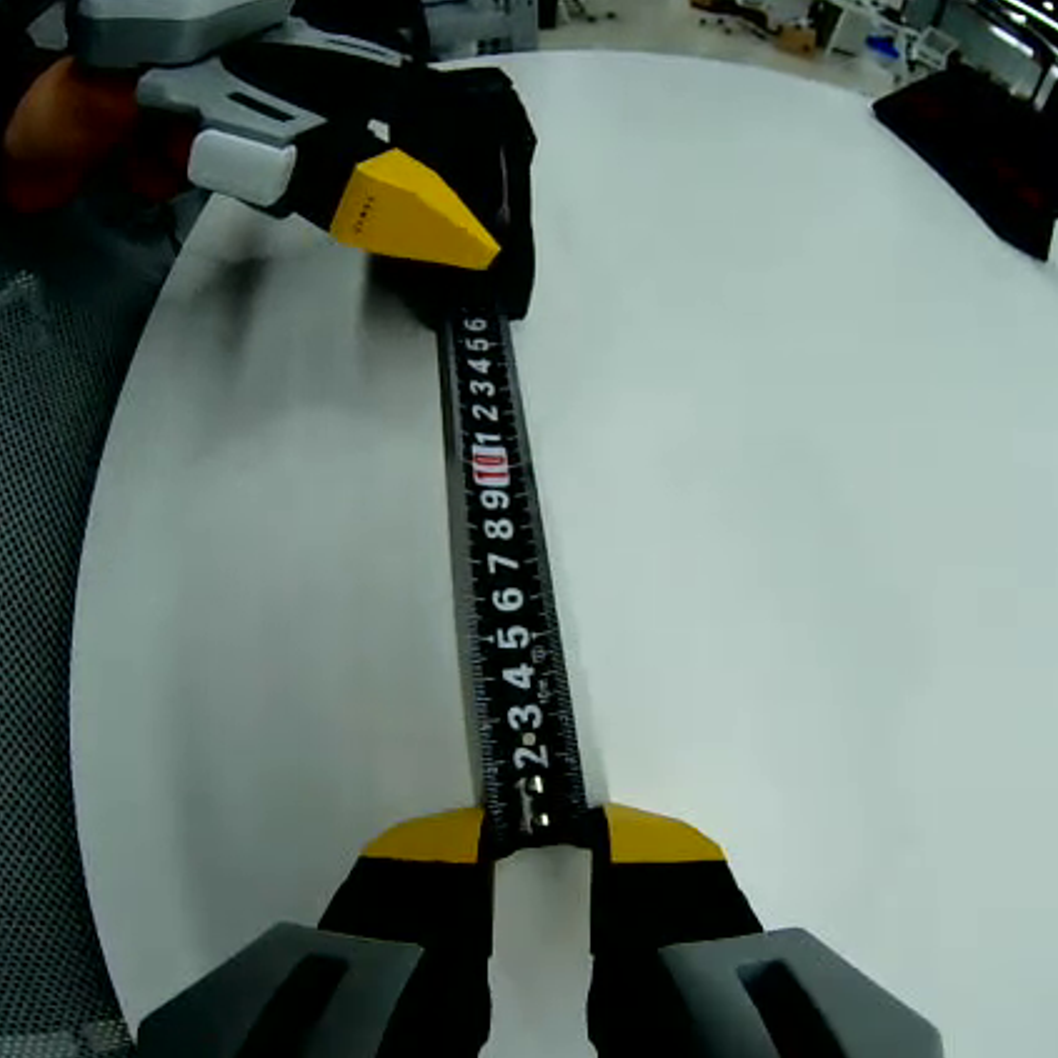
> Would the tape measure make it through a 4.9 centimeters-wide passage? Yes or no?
Yes
